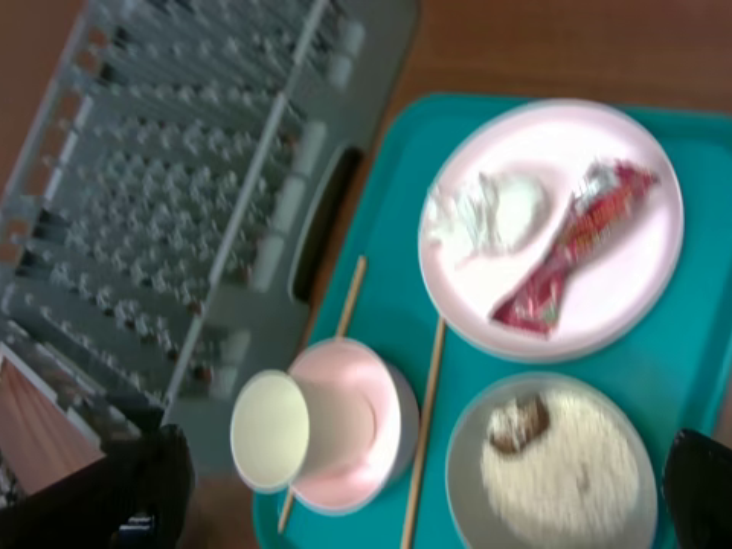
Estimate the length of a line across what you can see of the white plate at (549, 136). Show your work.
Actual size ≈ 18.4 cm
Edges: (518, 361), (586, 103)
Size in pixels = √((586 - 518)² + (361 - 103)²) = 267 px
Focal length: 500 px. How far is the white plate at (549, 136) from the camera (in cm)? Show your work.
Distance = focal length · actual size / size in pixels = 500 · 18.4 / 267 = 34.5 cm
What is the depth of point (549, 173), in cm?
36.2
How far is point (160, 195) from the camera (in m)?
0.60
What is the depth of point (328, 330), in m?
0.43
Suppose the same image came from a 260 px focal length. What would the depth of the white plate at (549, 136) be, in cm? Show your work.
Distance = focal length · actual size / size in pixels = 260 · 18.4 / 267 = 17.9 cm
